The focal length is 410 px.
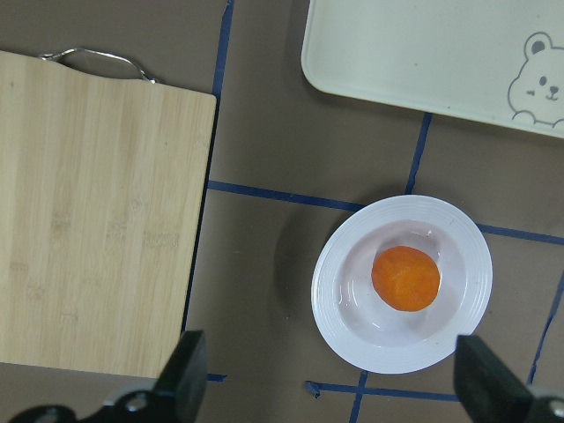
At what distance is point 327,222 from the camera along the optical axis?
1.608ft

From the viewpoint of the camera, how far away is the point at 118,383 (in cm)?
49.7

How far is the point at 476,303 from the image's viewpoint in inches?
19.87

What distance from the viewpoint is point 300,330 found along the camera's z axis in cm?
51.5

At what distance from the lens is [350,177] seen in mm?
481

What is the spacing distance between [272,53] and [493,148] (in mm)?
288

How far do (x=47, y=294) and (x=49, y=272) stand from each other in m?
0.03

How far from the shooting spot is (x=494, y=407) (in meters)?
0.12

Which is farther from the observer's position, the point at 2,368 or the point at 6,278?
the point at 2,368

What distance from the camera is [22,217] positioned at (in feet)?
1.42

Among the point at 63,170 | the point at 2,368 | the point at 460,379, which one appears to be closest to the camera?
the point at 460,379

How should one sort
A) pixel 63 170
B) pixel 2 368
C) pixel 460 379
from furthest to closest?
pixel 2 368
pixel 63 170
pixel 460 379

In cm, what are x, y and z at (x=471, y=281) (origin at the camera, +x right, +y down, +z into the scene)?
(22.9, 8.3, 49.9)

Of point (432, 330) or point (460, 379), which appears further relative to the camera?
point (432, 330)

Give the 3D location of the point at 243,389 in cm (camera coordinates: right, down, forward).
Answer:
(-5.2, 22.4, 52.1)

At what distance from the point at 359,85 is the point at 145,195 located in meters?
0.27

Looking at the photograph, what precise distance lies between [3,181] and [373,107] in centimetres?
40.7

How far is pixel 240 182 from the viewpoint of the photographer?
1.533 ft

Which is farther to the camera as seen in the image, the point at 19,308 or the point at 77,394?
the point at 77,394

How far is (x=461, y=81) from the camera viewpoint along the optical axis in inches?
18.56

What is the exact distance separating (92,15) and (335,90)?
0.26m

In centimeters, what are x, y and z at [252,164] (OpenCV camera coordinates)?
(-3.6, -5.6, 46.4)

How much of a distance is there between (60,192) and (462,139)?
1.503ft
